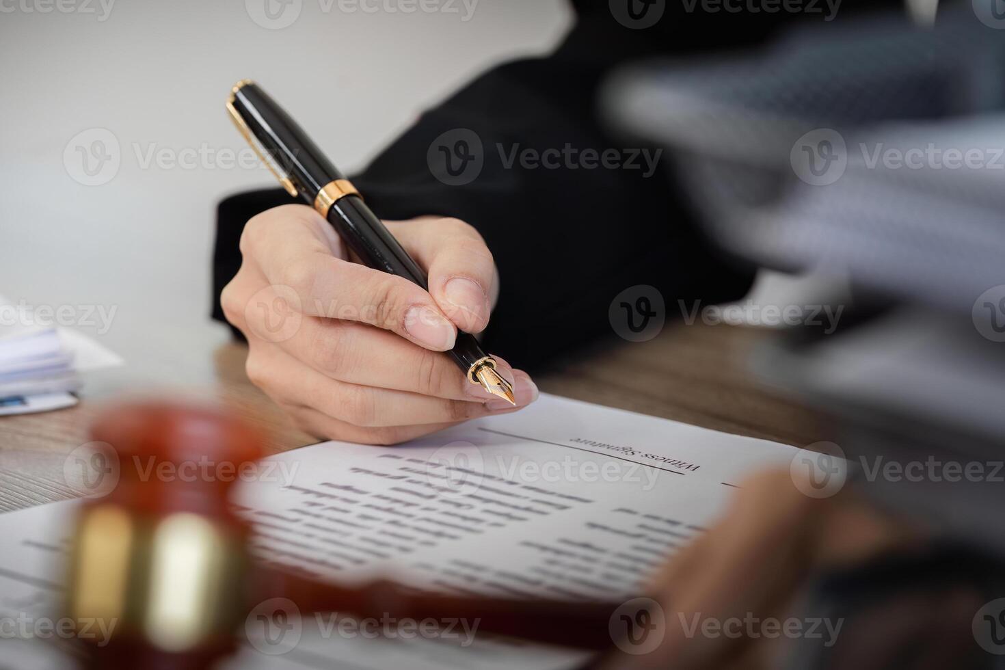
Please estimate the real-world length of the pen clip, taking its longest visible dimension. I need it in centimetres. around 4.1 cm
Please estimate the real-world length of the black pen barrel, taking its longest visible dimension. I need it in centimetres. around 6.4 cm
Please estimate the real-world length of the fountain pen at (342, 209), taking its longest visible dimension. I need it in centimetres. around 13.1 cm
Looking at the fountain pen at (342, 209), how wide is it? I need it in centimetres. around 1.2 cm
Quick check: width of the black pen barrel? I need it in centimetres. around 1.0 cm
